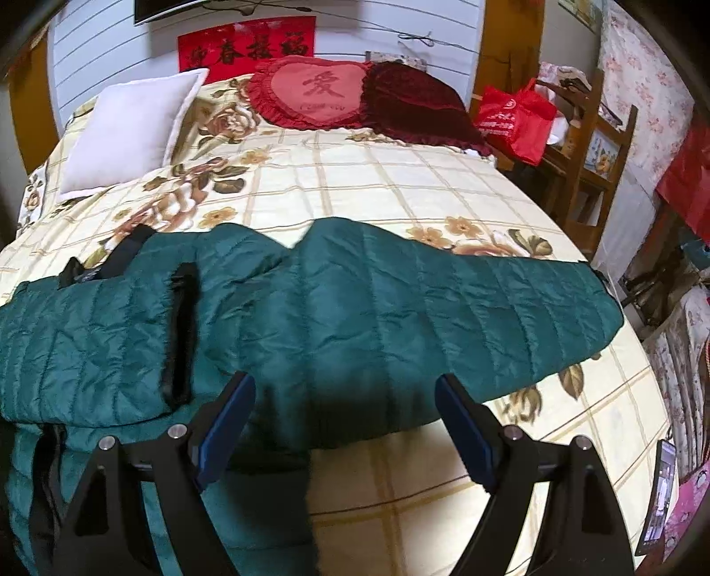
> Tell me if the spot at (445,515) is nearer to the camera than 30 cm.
Yes.
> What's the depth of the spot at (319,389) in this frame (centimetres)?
14.4 cm, roughly.
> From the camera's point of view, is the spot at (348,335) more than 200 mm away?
No.
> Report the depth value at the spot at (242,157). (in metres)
Somewhere near 0.445 m.
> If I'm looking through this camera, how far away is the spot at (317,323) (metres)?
Depth: 0.159 m.
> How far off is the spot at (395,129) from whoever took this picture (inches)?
The camera is 26.8 in from the spot at (395,129).
